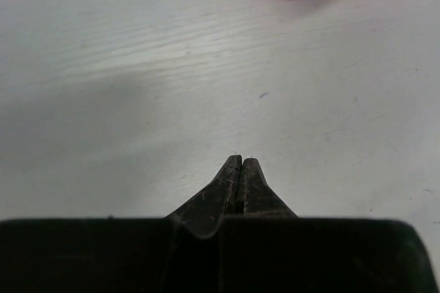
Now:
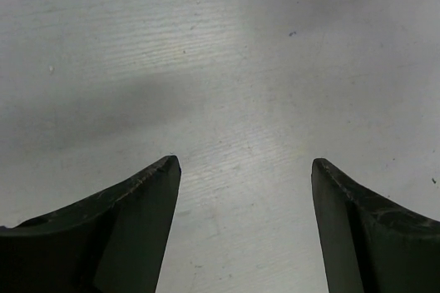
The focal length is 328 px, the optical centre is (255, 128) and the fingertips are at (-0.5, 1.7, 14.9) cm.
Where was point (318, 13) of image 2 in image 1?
[290, 72]
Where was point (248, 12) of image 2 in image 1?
[217, 75]
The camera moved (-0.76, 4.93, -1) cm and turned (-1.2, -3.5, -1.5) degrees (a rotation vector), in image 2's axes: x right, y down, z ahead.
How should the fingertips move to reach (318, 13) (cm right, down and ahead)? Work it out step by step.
Same point in image 1: (290, 72)
Lens distortion: small
Corrected for the turn = (290, 72) rotated by (1.2, 3.5, 1.5) degrees = (312, 66)
Shift in y = 66 - 13 = 53 px
Pixels from centre = 66 - 128 = -62 px
Depth = (focal length * move down - pixels from centre * move ahead) / shift = (328 * 4.93 - (-62) * (-1)) / 53 = (1617.04 - 62) / 53 = 1555.04 / 53 = 29.3 cm
Right of the camera = (x - centre x) * depth / focal length = (318 - 255) * 29.3 / 328 = 5.6 cm
Down from the camera = (y - centre y) * depth / focal length = (13 - 128) * 29.3 / 328 = -10.3 cm
Offset = (right, down, depth) - fingertips = (5.6, -10.3, 29.3) - (-0.5, 1.7, 14.9) = (6.1, -12.0, 14.4) cm
Between the fingers? no
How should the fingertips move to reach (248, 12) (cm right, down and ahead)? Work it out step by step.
Same point in image 1: (217, 75)
Lens distortion: small
Corrected for the turn = (217, 75) rotated by (1.2, 3.5, 1.5) degrees = (239, 67)
Shift in y = 67 - 12 = 55 px
Pixels from centre = 67 - 128 = -61 px
Depth = (focal length * move down - pixels from centre * move ahead) / shift = (328 * 4.93 - (-61) * (-1)) / 55 = (1617.04 - 61) / 55 = 1556.04 / 55 = 28.3 cm
Right of the camera = (x - centre x) * depth / focal length = (248 - 255) * 28.3 / 328 = -0.6 cm
Down from the camera = (y - centre y) * depth / focal length = (12 - 128) * 28.3 / 328 = -10.0 cm
Offset = (right, down, depth) - fingertips = (-0.6, -10.0, 28.3) - (-0.5, 1.7, 14.9) = (-0.1, -11.7, 13.4) cm
Between the fingers? no
